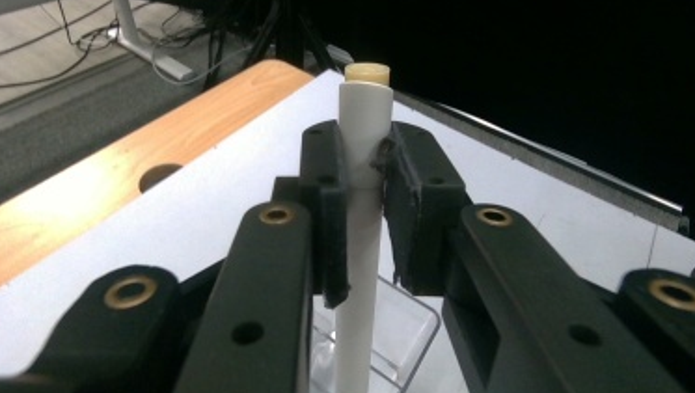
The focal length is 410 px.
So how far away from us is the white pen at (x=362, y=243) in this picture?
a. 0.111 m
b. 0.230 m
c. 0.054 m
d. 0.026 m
a
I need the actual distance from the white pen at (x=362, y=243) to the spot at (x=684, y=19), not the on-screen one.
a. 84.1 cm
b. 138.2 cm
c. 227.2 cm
a
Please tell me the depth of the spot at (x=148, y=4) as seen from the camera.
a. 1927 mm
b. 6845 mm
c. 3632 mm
a
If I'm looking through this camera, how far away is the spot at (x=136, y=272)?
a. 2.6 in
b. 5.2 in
a
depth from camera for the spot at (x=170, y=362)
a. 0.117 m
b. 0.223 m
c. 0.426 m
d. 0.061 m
d
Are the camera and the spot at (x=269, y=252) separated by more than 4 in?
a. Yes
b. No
b
